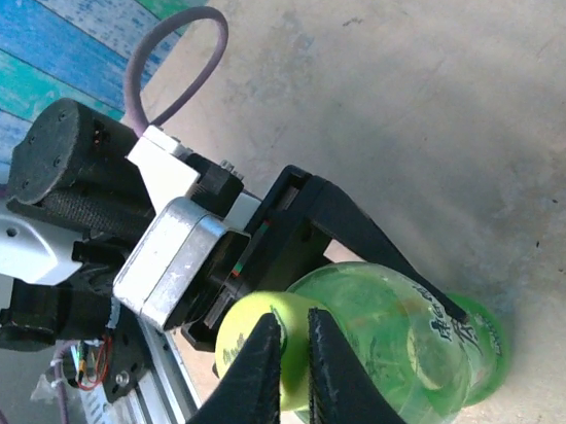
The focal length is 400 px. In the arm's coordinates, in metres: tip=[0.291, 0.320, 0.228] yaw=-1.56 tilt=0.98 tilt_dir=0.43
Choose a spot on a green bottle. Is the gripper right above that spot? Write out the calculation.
Green bottle: pixel (434, 365)
Where the gripper would land: (295, 333)
Error right in the image ~ 0.019 m
Error up in the image ~ -0.008 m
Image right, in the arm's axes = (cos(yaw), sin(yaw)) = (cos(-1.56), sin(-1.56)) = (0.011, -1.000)
Image up, in the arm's axes = (-sin(yaw), cos(yaw)) = (1.000, 0.011)
Move = error right * image right + error up * image up = 0.019 * (0.011, -1.000) + (-0.008) * (1.000, 0.011) = (-0.008, -0.019) m
New position = tip + move = (0.291, 0.320) + (-0.008, -0.019) = (0.283, 0.301) m
Length of the move = sqrt((-0.008)**2 + (-0.019)**2) = 0.021 m
Lined up (within 0.02 m)? 0.021 >= 0.02, so no
